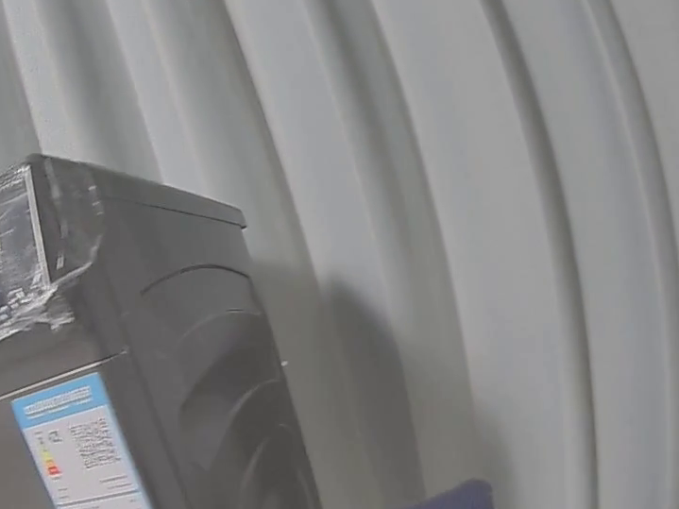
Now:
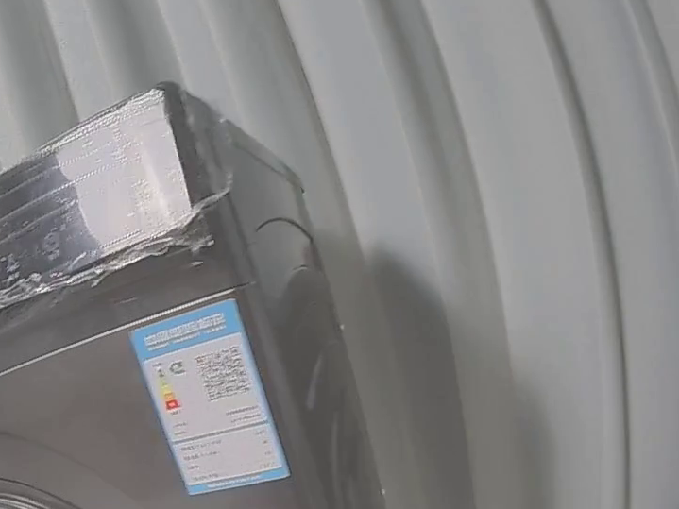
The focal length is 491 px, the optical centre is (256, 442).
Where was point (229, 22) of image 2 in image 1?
[182, 51]
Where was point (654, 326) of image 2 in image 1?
[621, 355]
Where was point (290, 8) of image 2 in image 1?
[246, 35]
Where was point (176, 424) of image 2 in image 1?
[58, 489]
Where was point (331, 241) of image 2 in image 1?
[279, 274]
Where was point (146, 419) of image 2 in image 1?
[34, 483]
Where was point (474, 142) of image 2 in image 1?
[432, 168]
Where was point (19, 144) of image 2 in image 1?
out of view
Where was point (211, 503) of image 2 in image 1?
out of view
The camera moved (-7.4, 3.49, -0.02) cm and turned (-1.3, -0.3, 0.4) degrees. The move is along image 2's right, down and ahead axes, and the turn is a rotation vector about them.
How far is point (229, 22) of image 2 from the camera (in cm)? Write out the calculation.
In image 1: (182, 51)
Lens distortion: too large to triangulate
Depth: about 61.4 cm
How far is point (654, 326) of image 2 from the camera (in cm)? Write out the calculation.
In image 1: (621, 355)
Lens distortion: too large to triangulate
Depth: about 67.3 cm
